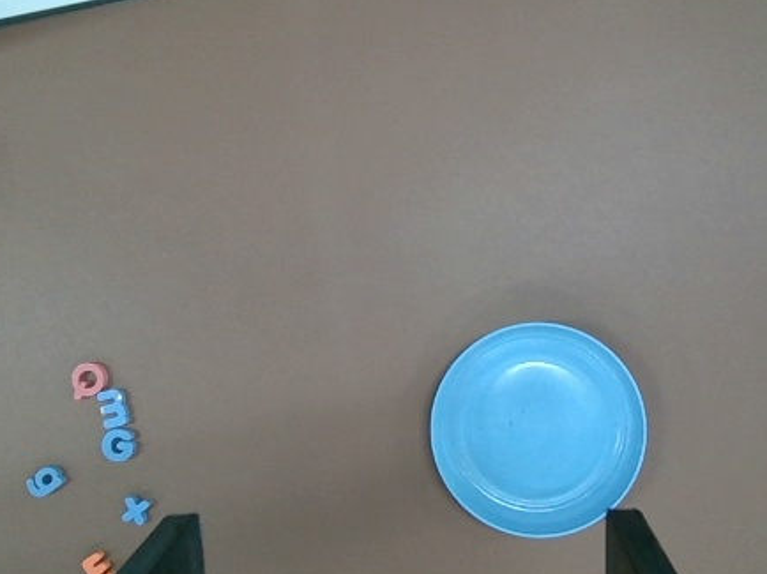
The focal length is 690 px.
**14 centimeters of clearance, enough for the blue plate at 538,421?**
no

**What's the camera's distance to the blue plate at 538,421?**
647 millimeters

